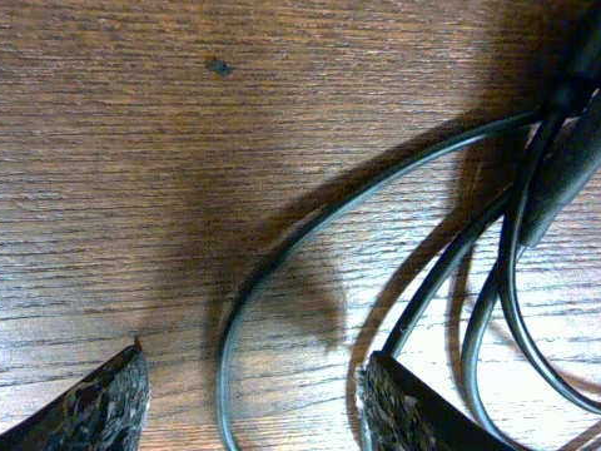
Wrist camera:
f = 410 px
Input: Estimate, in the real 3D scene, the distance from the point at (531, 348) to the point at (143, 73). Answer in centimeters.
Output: roughly 11.2 cm
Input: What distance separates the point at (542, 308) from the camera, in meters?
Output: roughly 0.117 m
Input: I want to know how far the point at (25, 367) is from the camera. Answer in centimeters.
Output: roughly 8.7 cm
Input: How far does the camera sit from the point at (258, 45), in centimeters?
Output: roughly 7.7 cm
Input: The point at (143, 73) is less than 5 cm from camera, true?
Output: nope
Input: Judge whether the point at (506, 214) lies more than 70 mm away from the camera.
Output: yep
